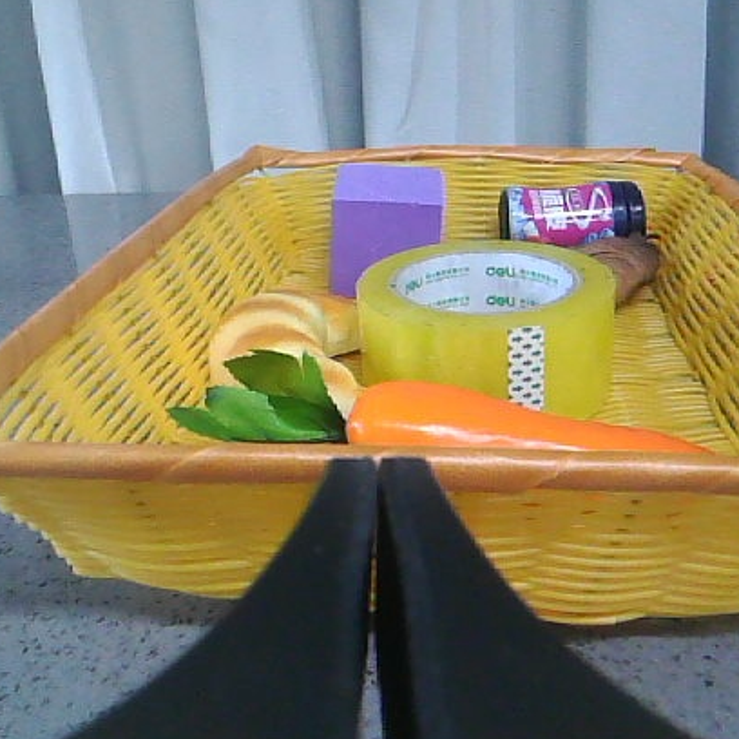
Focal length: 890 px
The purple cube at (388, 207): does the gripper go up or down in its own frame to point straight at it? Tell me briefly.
Shift down.
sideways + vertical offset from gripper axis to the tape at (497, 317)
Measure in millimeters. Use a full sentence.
It's 41 millimeters to the right and 53 millimeters down in the gripper's frame.
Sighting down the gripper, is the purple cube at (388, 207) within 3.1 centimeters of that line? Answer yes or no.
no
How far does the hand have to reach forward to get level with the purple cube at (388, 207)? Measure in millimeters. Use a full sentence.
The approach-axis offset between the TCP and the purple cube at (388, 207) is 357 millimeters.
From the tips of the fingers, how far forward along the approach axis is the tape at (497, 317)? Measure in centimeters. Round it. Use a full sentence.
Moving straight along its axis, the tool tip reaches the level of the tape at (497, 317) after 22 centimeters.
